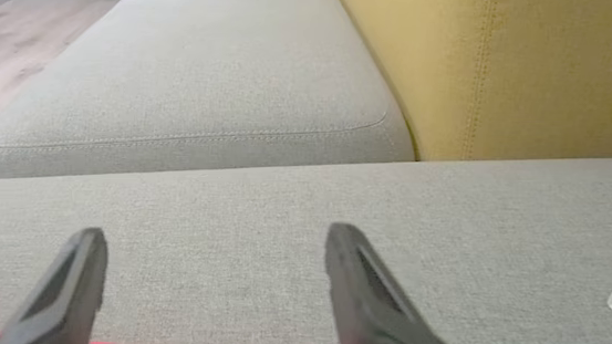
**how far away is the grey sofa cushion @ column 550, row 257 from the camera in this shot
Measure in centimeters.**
~35.0 cm.

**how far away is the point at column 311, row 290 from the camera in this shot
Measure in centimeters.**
~31.4 cm.

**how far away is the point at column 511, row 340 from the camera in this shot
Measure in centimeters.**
~28.7 cm.

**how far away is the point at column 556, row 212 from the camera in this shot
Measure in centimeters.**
~40.0 cm.

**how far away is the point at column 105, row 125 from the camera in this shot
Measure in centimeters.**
~64.3 cm.

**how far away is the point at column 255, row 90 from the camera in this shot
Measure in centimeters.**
~69.4 cm.

